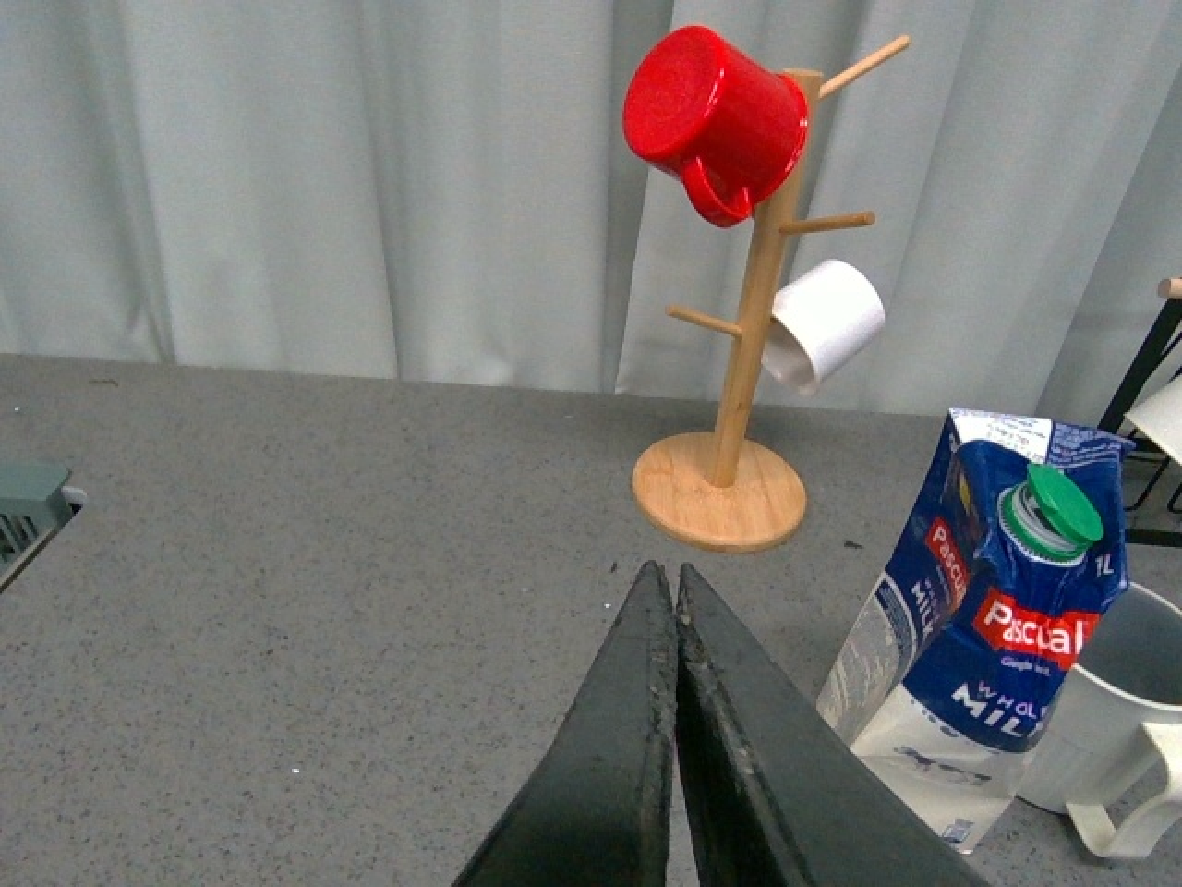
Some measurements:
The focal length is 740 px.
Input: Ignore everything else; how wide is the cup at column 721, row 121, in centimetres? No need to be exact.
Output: Approx. 7 cm
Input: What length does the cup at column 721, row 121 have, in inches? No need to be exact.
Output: Approx. 4 in
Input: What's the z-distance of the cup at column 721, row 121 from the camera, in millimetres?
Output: Approx. 348 mm
